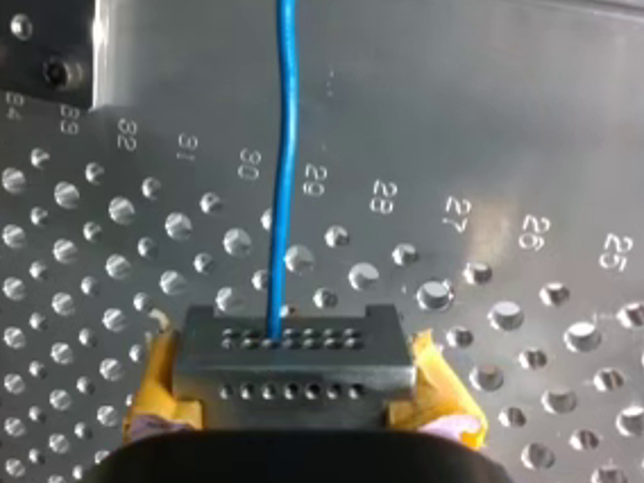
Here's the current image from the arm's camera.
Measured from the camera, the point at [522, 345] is 19.2 cm away.
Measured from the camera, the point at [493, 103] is 17.4 cm away.
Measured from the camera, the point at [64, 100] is 20.0 cm away.
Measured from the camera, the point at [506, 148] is 17.7 cm away.
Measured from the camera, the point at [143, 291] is 22.1 cm away.
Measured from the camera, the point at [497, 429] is 20.2 cm away.
